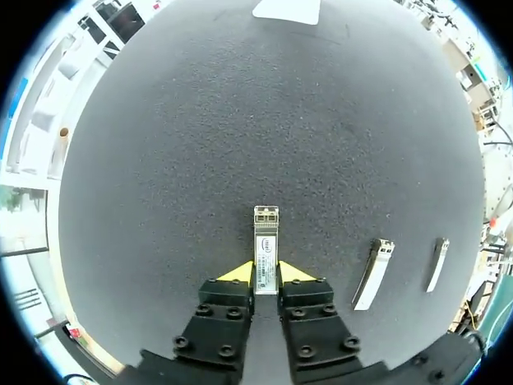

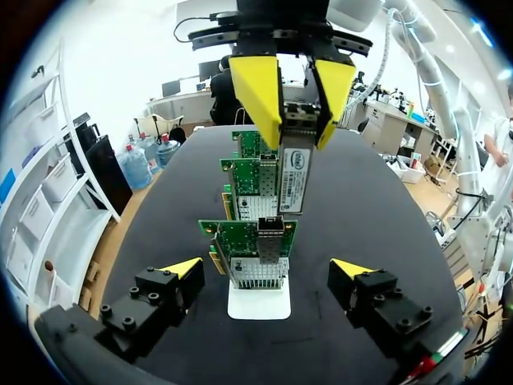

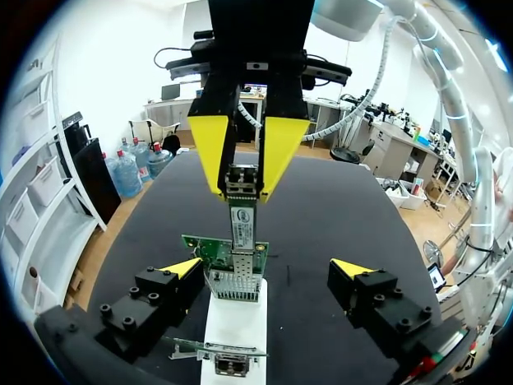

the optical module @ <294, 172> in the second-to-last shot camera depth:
3.0 inches
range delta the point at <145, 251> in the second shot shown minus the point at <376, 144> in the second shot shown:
-52.6 inches
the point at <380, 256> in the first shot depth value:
3.5 inches
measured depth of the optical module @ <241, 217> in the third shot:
4.2 inches
